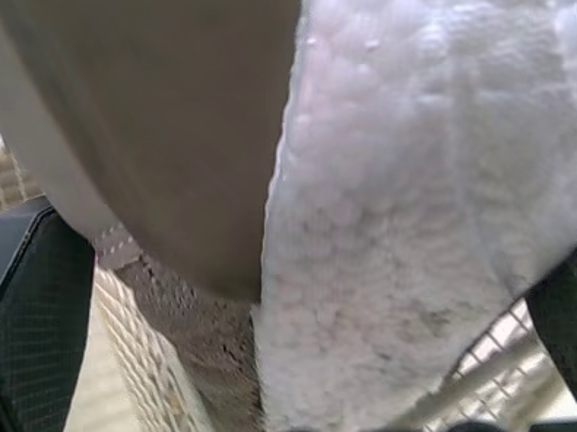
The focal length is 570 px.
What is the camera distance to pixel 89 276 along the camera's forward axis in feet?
0.305

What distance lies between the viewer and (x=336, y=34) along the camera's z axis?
2.15 inches

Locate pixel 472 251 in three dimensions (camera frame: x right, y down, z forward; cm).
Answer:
(2.1, 0.4, 6.5)

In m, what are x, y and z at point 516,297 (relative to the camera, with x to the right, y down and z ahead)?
(0.028, 0.010, 0.073)

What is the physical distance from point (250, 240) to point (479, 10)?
0.112 feet

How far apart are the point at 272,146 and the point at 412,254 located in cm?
2.0

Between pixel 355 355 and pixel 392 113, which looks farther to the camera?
pixel 355 355

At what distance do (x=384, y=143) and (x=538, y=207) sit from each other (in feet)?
0.067

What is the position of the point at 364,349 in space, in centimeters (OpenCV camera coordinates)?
(1.0, 1.7, 7.6)

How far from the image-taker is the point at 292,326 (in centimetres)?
7.2

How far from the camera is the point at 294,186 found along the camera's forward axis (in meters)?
0.059

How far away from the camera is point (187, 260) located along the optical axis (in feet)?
0.228

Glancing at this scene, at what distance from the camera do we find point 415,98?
0.055 metres

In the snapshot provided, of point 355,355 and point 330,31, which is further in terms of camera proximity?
point 355,355

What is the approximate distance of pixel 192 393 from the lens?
0.102 metres

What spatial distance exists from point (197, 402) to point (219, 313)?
2.7 centimetres

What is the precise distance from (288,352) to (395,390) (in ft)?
0.064

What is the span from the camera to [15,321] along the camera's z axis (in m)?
0.067

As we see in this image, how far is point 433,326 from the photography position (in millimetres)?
73
